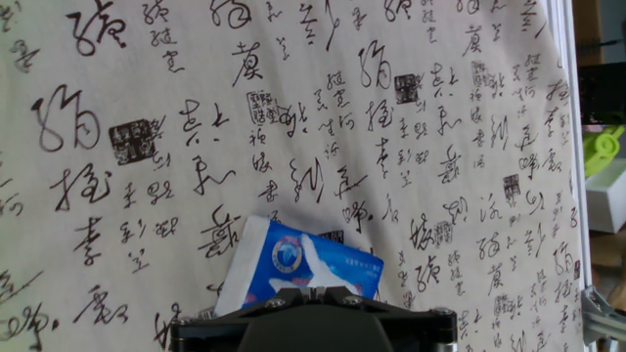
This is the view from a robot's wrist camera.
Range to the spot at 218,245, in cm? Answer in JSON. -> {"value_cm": 43.1}
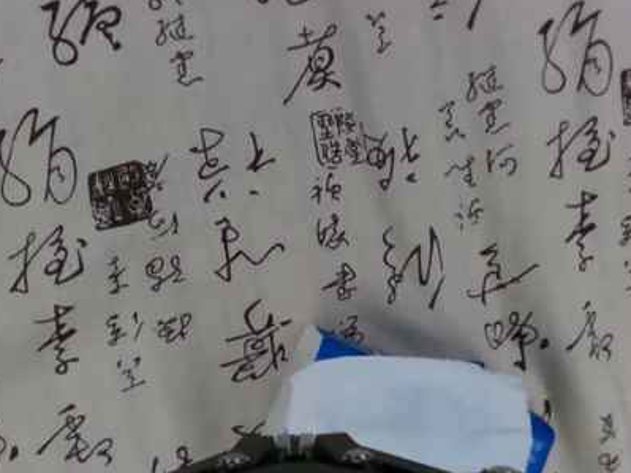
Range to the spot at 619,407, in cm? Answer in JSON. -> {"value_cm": 41.5}
